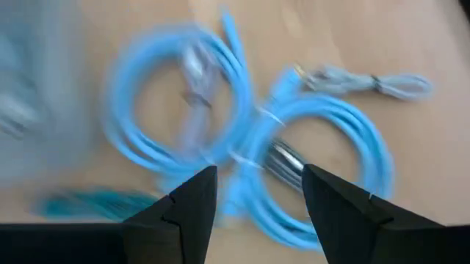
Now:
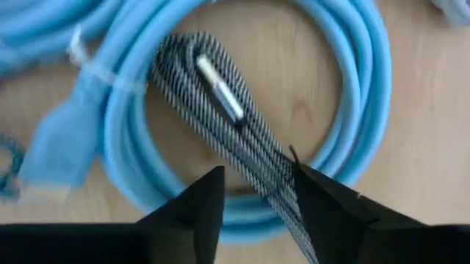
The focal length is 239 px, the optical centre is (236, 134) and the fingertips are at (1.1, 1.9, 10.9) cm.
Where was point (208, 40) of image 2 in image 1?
[278, 138]
